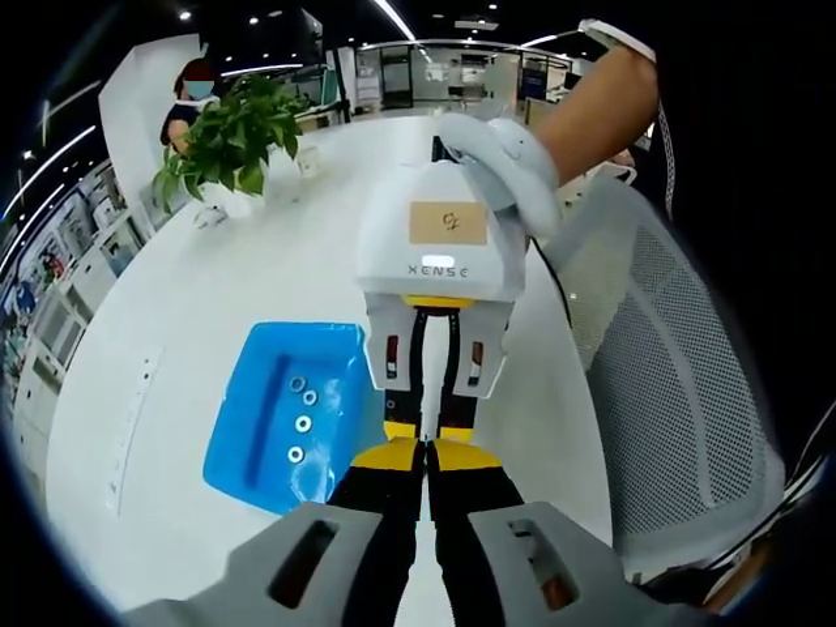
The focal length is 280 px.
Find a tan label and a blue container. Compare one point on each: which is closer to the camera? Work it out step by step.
Tan label: at (436, 222), depth ≈ 8.9 cm
Blue container: at (248, 463), depth ≈ 19.2 cm
Compare the depths: 8.9 < 19.2
Closer: tan label
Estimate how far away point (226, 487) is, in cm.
14.1
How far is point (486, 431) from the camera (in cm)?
22.0
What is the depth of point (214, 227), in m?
0.53
